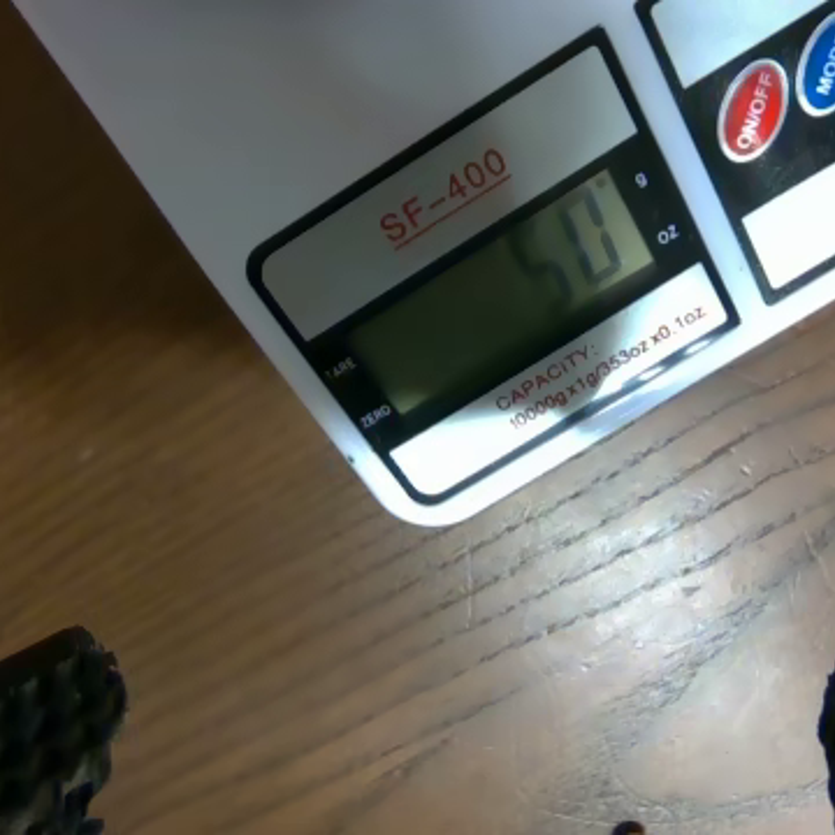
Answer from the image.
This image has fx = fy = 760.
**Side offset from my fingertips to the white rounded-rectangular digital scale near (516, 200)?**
right: 0.7 centimeters

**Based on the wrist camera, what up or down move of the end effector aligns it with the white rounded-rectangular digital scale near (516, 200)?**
up: 5.0 centimeters

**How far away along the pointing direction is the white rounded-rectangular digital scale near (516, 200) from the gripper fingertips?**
5.6 centimeters

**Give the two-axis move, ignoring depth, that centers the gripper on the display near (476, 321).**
right: 0.1 centimeters, up: 3.0 centimeters

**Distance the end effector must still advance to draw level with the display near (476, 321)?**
5.4 centimeters

